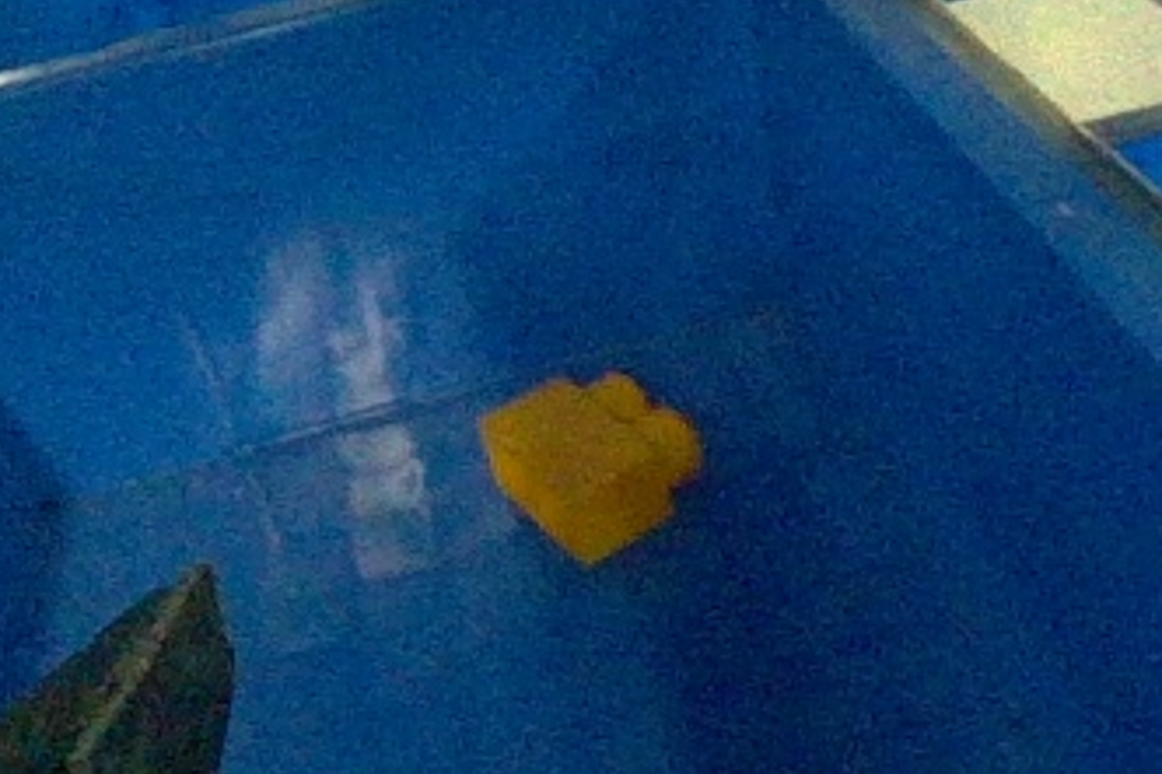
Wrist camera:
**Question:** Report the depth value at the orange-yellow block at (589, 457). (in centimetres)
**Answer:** 47.8

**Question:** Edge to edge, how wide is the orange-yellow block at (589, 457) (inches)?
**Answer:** 2.6

